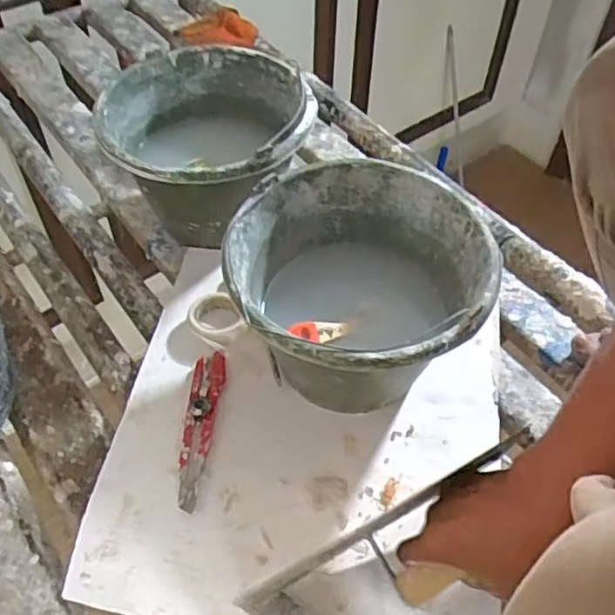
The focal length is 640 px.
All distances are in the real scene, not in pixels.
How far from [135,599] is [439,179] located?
652 millimetres

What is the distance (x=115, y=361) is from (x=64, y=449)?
10.8 centimetres

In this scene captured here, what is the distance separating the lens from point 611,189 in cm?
42.7

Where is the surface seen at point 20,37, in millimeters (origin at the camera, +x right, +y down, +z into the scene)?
(-476, -447, 1054)

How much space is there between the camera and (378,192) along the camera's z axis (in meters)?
0.67

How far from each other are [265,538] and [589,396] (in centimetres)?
31.6

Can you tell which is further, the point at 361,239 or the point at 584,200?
the point at 361,239

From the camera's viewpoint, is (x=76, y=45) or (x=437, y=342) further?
(x=76, y=45)

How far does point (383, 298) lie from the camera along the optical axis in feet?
2.46

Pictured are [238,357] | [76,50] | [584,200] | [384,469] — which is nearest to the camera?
[584,200]

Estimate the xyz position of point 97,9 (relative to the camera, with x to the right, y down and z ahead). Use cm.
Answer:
(-37.5, -53.2, 113.3)

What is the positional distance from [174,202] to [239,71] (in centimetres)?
19.0

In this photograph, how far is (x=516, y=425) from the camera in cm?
66.9

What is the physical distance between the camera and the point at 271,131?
0.81 metres

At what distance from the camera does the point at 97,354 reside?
715 mm

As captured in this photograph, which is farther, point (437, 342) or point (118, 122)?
point (118, 122)

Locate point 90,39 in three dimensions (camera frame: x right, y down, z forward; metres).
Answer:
(-0.368, -0.453, 1.076)

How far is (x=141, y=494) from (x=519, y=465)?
0.34 m

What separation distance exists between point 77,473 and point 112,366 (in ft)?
0.40

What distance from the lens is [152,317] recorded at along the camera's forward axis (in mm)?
738

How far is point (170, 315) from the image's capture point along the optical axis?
2.369ft

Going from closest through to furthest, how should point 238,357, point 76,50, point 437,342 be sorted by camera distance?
point 437,342
point 238,357
point 76,50

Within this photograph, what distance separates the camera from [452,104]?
2.68 metres
